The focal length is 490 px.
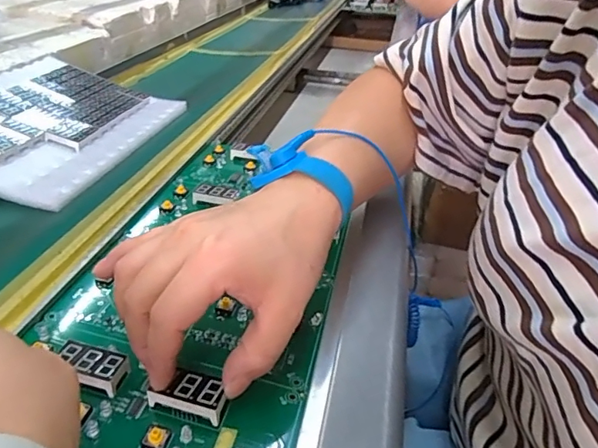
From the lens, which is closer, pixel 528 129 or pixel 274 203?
pixel 274 203

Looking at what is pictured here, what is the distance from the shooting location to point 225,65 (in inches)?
31.21

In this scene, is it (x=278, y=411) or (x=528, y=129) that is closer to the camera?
(x=278, y=411)

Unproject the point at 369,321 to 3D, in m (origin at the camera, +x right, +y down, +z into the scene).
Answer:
(0.042, 0.060, 0.302)

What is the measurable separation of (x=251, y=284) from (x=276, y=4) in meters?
1.292

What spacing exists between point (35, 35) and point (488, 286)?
0.693m

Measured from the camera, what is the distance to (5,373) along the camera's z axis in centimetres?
14.5

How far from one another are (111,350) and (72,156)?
25.2cm

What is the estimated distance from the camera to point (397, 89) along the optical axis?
37.7cm

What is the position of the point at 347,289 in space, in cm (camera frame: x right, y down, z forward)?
(3.1, 4.3, 32.6)

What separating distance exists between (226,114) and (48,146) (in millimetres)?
224

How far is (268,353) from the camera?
0.776 feet

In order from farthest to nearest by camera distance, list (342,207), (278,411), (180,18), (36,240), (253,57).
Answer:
(180,18), (253,57), (36,240), (342,207), (278,411)

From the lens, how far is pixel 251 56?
83.0cm

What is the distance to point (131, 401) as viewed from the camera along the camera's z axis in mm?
245

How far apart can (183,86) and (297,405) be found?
0.534 meters

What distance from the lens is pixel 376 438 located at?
232 mm

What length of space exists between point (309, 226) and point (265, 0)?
1.219 metres

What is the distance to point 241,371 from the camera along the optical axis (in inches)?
9.25

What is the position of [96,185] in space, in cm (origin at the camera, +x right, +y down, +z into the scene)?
(-18.5, -3.5, 42.3)

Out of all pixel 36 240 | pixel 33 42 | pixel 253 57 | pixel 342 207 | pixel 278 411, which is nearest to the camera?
pixel 278 411

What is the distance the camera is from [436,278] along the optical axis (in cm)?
83.0

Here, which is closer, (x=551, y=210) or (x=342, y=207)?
(x=551, y=210)
